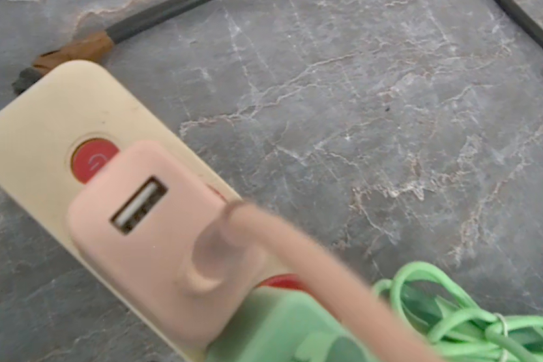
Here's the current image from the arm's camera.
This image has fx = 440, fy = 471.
Q1. To tow the pink plug toward the nearer side edge of the picture, do you pull it right?
A1. no

Q2. Which border of the image, left or right, is nearer to the pink plug?
A2. left

